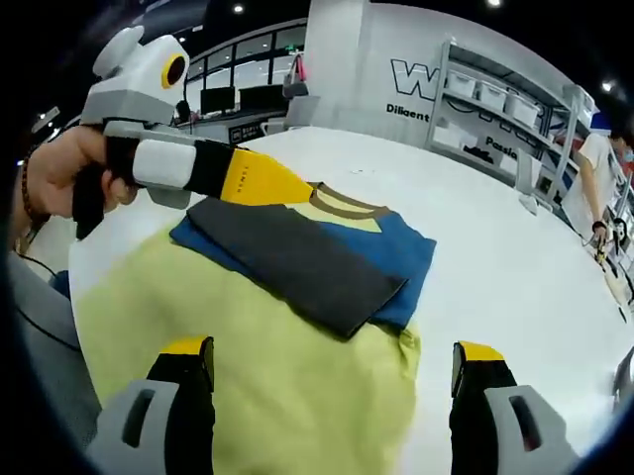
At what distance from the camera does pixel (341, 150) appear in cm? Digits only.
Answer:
59.4
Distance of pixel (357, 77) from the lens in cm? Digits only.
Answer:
181.6
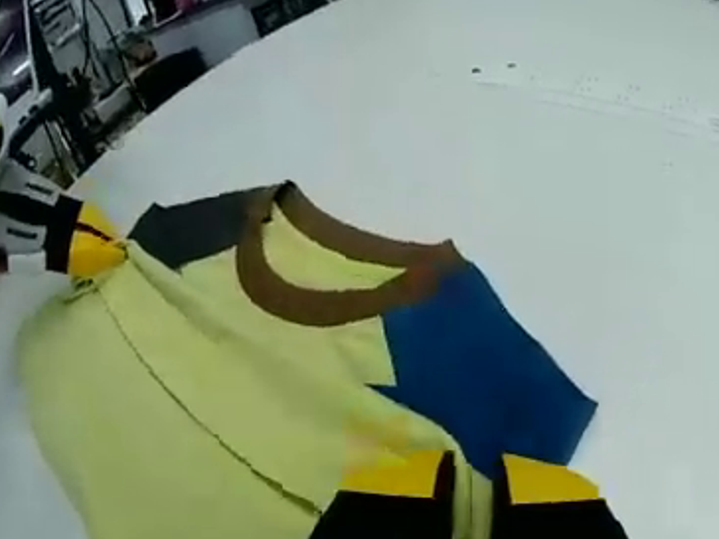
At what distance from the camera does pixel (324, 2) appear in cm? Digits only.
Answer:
197.5
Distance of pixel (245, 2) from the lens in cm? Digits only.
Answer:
168.9
